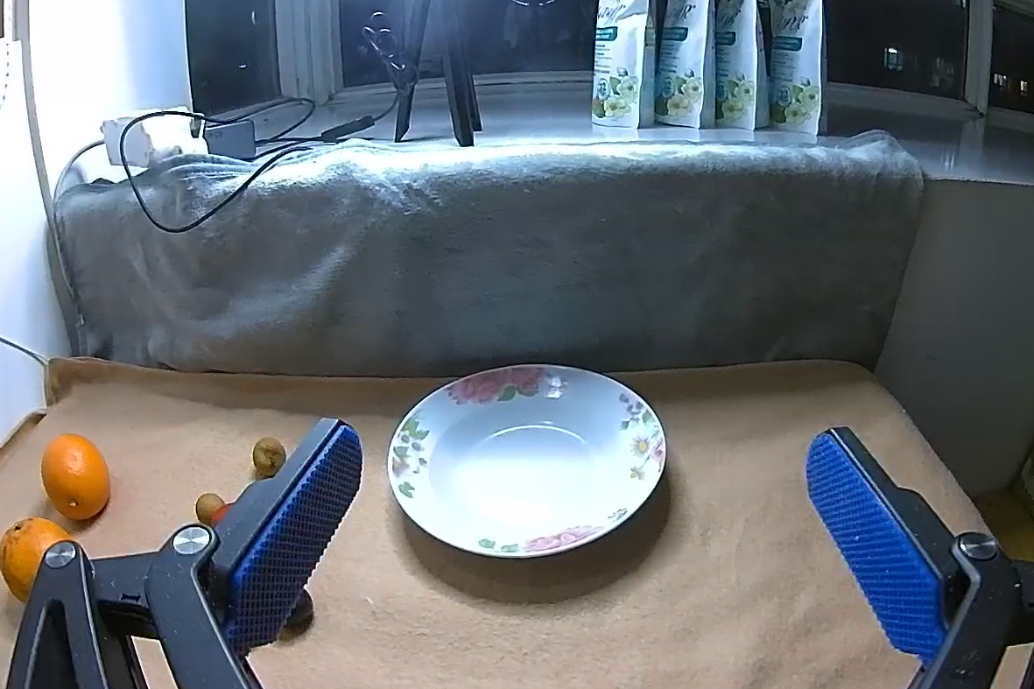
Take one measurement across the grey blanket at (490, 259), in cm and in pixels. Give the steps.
Real size ≈ 16.7 cm
Opposite edges: (488, 147), (492, 364)
Apparent size = √((492 − 488)² + (364 − 147)²) = 217 px
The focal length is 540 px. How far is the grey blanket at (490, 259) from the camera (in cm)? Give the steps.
Distance = focal length × real size ÷ apparent size = 540 × 16.7 ÷ 217 = 41.6 cm
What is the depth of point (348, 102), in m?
0.989
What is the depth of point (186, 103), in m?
0.611
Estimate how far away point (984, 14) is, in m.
0.903
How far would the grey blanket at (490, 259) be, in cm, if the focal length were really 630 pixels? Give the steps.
Distance = focal length × real size ÷ apparent size = 630 × 16.7 ÷ 217 = 48.5 cm
